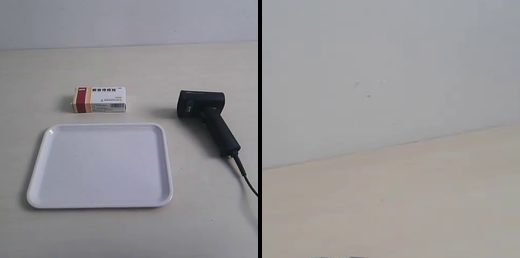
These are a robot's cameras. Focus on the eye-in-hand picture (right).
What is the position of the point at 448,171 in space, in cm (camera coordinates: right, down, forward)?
(6.9, 5.2, 62.9)

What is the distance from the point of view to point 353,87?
2.199 feet

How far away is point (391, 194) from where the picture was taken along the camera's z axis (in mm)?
592

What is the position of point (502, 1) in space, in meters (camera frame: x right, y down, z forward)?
(0.137, -0.157, 0.662)

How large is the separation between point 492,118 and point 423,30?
16.4 centimetres

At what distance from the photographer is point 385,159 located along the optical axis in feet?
2.23

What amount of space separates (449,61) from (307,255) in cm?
32.3

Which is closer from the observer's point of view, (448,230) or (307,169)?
(448,230)

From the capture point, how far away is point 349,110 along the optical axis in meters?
0.68

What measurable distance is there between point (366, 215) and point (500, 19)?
306 millimetres

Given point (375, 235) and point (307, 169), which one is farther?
point (307, 169)

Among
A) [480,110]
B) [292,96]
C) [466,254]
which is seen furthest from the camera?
[480,110]

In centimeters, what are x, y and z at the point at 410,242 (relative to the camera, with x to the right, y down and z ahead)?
(2.0, 11.2, 50.0)

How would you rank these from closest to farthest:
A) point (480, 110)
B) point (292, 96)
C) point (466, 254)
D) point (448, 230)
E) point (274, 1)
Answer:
point (466, 254)
point (448, 230)
point (274, 1)
point (292, 96)
point (480, 110)

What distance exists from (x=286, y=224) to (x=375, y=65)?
239 mm

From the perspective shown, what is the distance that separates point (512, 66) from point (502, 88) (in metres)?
0.03

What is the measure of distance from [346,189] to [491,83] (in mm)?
247

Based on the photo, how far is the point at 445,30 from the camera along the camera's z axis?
0.66 m

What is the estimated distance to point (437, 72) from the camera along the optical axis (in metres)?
0.69

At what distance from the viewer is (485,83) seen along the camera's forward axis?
0.70 meters

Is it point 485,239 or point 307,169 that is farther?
point 307,169

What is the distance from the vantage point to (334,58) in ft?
2.13

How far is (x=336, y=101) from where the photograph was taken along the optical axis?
67.4 centimetres
